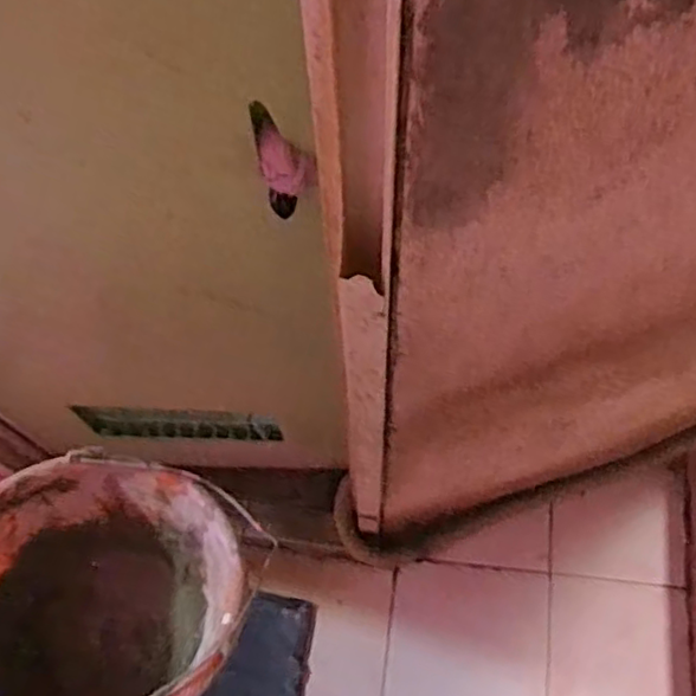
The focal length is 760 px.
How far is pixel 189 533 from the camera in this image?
730 millimetres

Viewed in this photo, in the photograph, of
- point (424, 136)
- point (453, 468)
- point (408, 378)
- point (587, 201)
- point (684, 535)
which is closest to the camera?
point (424, 136)

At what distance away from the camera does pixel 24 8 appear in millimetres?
1293

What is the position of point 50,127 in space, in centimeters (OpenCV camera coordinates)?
(-54.9, -40.9, 147.4)

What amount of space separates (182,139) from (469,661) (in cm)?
118.3

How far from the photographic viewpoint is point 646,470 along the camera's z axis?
151.2 cm

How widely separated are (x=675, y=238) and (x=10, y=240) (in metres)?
1.318

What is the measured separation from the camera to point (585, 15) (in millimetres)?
388

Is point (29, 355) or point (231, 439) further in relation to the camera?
point (29, 355)

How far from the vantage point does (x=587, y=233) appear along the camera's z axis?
1.942 ft

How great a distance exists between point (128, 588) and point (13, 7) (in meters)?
1.001

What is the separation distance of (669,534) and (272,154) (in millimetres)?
1221

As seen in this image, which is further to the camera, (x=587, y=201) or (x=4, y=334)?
(x=4, y=334)

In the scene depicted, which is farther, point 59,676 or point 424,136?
point 59,676

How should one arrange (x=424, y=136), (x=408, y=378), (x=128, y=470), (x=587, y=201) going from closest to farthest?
(x=424, y=136), (x=587, y=201), (x=128, y=470), (x=408, y=378)

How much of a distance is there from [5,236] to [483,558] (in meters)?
1.139

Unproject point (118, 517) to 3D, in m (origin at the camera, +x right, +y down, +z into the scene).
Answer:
(-0.229, 0.172, 0.782)

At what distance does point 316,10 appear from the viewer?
1.346 feet

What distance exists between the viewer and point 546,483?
155.1 centimetres

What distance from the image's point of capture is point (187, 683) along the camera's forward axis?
597 millimetres

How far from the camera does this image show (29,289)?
163.9 centimetres

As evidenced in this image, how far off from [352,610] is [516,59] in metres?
1.279

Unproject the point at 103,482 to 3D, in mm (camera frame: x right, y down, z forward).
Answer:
(-225, 125, 723)
